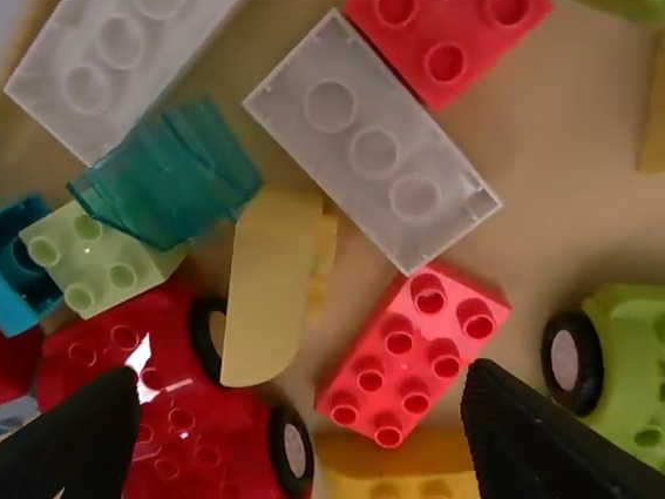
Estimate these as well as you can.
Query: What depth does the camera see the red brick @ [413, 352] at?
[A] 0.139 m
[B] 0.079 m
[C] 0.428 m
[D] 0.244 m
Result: [A]
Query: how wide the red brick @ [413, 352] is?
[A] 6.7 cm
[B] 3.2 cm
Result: [B]
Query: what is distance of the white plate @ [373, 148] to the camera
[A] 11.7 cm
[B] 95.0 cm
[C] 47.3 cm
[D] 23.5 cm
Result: [A]
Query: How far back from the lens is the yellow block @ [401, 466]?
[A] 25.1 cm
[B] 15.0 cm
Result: [B]
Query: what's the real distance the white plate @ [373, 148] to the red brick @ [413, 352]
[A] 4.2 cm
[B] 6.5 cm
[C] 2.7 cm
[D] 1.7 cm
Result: [B]
